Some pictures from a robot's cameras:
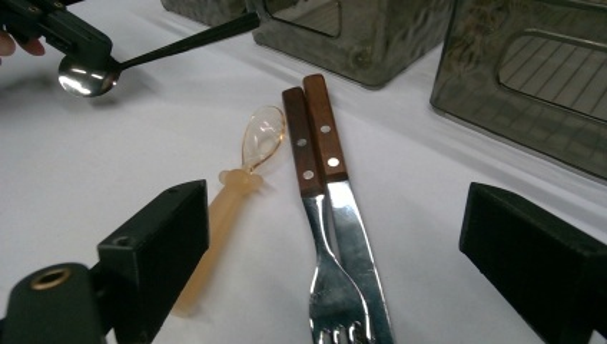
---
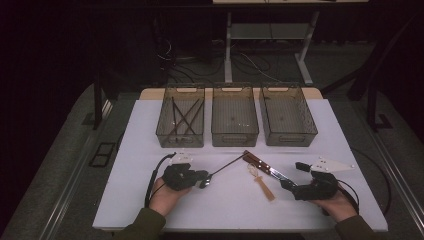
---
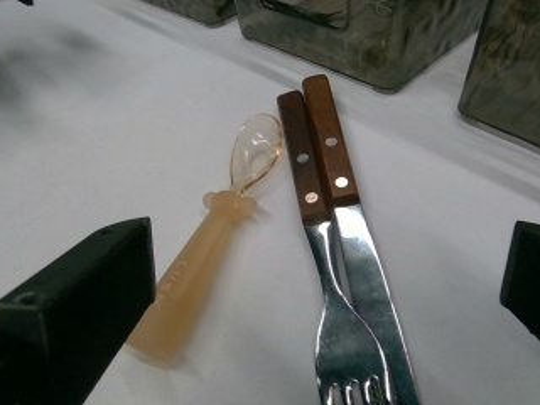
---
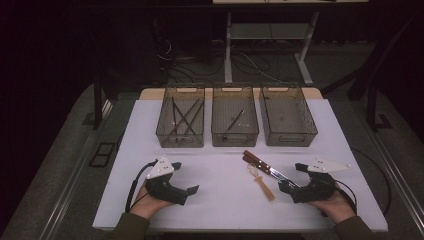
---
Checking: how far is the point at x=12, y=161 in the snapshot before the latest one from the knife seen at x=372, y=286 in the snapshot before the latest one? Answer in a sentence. It comes to 0.23 m.
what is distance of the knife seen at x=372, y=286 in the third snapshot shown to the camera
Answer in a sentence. The depth is 0.14 m.
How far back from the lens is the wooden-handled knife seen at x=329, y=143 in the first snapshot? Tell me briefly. 0.18 m.
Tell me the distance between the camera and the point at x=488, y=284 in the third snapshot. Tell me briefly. About 0.13 m.
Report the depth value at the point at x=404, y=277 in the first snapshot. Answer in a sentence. It's 0.14 m away.
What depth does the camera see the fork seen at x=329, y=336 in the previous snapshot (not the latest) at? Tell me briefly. Depth: 0.13 m.
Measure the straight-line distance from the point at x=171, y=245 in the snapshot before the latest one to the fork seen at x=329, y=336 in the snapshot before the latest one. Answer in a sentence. They're about 0.08 m apart.
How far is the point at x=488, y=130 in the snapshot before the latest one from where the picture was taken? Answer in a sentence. The point at x=488, y=130 in the snapshot before the latest one sits about 0.19 m away.
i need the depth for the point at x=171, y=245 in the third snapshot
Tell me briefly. Approximately 0.17 m.
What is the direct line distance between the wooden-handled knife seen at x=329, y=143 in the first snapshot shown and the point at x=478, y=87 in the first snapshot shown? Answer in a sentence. They're about 0.09 m apart.
